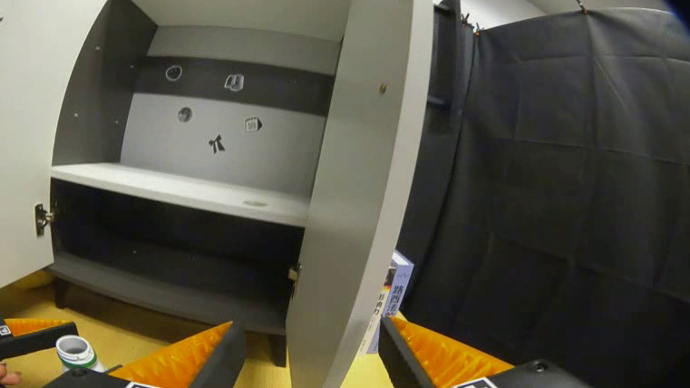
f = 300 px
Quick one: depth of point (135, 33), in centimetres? 42.6 cm from the camera.
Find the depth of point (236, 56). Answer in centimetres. It's roughly 55.3 cm from the lens.
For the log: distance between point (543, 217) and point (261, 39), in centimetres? Best guess: 97.4 cm.
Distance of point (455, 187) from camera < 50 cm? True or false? false
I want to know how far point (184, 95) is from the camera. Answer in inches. 21.4 in from the camera.
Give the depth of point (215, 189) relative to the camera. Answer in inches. The camera is 18.9 in from point (215, 189).
